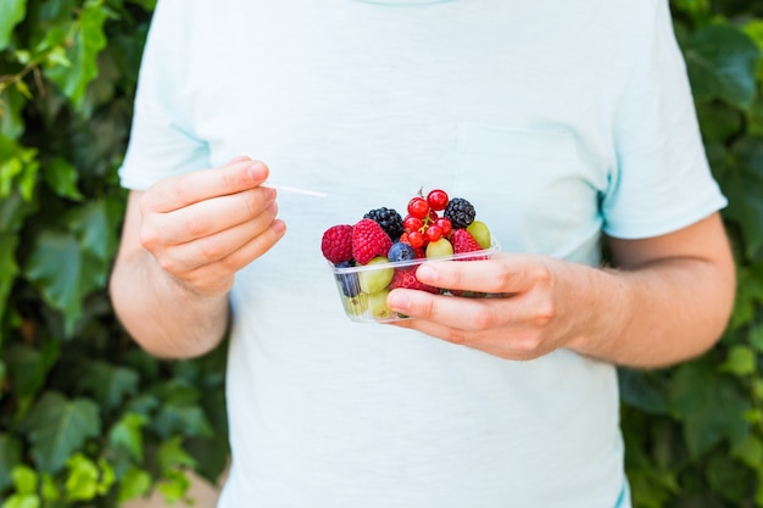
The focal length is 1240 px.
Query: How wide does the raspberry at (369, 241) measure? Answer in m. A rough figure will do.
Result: ~0.03 metres
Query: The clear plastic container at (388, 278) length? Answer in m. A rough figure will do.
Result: ~0.12 metres
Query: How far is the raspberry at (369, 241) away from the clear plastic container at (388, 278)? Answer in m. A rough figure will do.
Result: ~0.03 metres
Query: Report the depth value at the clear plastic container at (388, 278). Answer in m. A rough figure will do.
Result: ~0.87 metres
